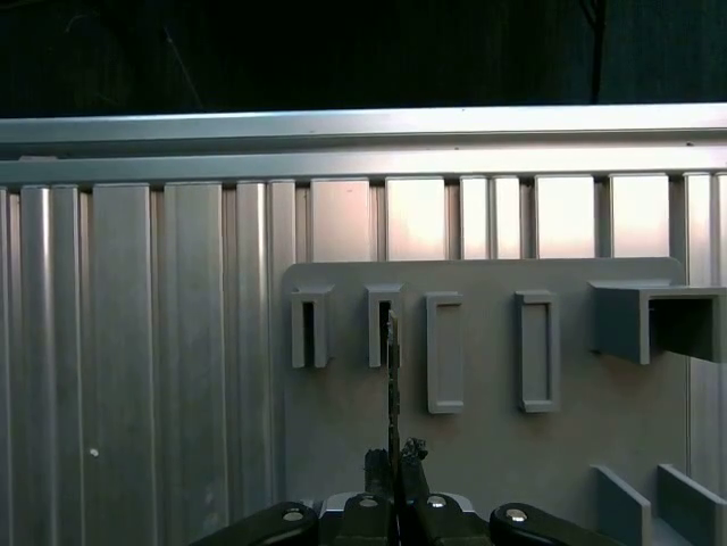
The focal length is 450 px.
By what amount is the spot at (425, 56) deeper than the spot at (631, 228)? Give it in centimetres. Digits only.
80.8

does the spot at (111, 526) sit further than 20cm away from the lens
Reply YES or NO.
YES

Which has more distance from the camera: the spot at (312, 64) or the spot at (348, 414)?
spot at (312, 64)

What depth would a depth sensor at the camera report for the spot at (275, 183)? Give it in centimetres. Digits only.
24.1

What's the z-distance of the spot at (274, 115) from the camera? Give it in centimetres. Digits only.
24.2

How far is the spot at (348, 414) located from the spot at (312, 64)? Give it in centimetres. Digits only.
99.9

